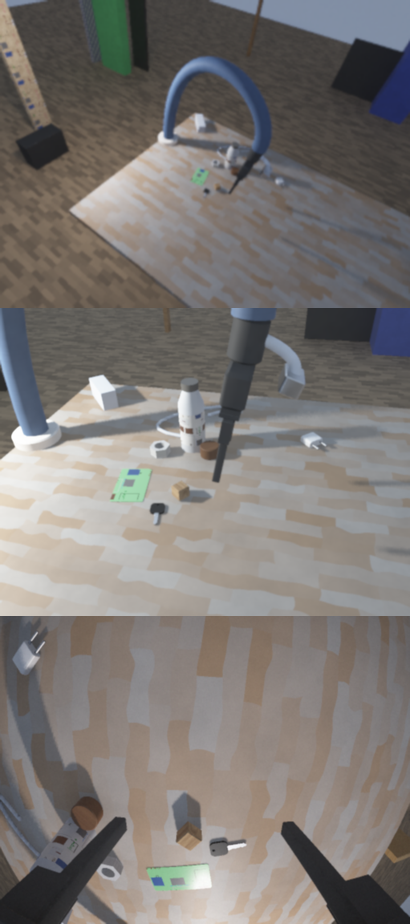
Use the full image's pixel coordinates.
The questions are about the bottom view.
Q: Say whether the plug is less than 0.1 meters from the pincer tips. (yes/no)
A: No
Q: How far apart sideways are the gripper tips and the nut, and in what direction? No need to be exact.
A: Left 0.12 meters
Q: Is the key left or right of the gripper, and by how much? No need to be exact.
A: Right 0.02 meters
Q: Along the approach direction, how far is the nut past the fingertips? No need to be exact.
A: ~0.09 meters
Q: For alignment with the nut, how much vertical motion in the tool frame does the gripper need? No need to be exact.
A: Down 0.11 meters
